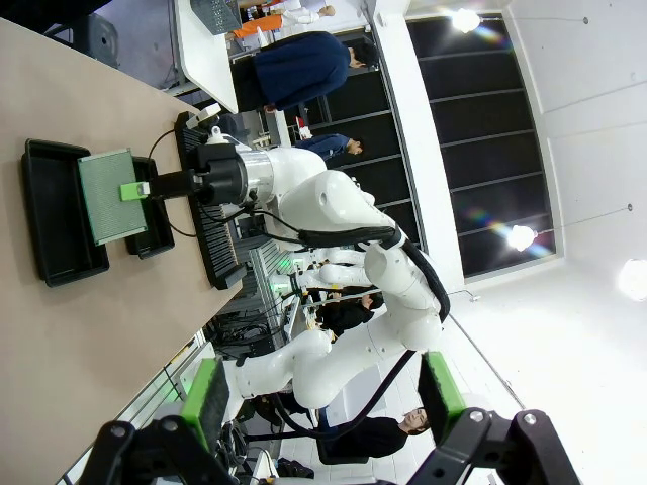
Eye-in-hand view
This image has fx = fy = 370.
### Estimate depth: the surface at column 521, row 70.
I'd estimate 519.9 cm.

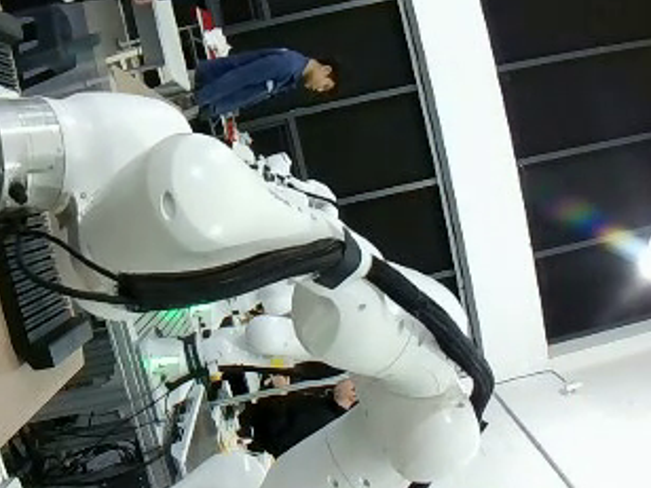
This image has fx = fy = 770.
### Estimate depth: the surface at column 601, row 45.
I'd estimate 580.5 cm.

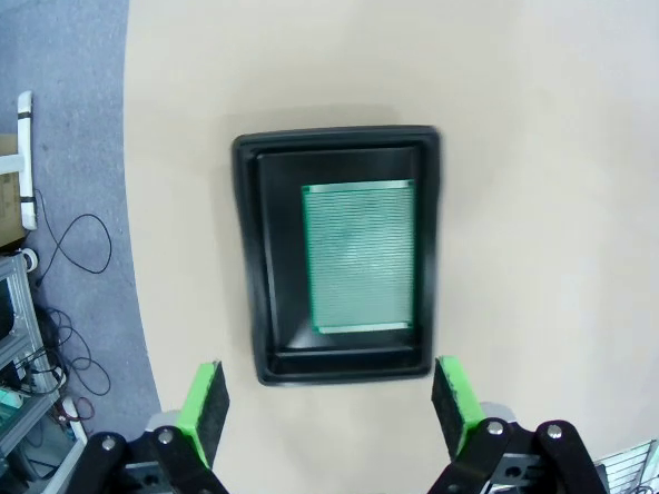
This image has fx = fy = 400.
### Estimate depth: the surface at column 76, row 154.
I'd estimate 110.6 cm.

